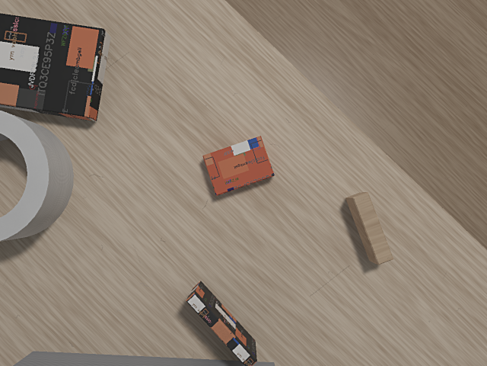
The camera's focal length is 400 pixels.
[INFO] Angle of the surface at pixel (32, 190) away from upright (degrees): 90
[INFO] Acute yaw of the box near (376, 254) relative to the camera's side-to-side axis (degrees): 70
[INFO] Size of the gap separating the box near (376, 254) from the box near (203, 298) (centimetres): 12.8
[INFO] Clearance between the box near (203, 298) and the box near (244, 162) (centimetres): 8.0
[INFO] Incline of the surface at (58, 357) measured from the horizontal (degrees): 90
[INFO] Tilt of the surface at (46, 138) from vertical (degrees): 0
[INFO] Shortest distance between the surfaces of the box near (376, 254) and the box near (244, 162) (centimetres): 7.0
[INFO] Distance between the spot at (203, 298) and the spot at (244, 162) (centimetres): 12.2
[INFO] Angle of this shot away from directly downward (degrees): 2
